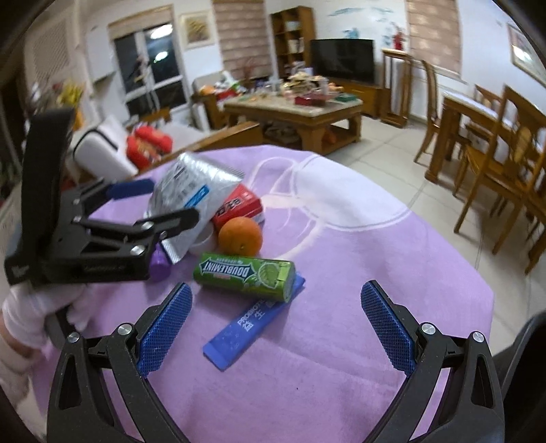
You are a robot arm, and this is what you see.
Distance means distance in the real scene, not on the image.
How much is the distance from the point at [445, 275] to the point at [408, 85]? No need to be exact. 3175 mm
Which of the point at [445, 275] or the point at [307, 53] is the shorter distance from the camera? the point at [445, 275]
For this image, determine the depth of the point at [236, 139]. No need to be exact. 931 mm
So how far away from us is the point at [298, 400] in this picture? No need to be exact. 104 mm
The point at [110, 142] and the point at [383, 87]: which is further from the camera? the point at [383, 87]
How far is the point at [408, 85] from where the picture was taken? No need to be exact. 1957 mm
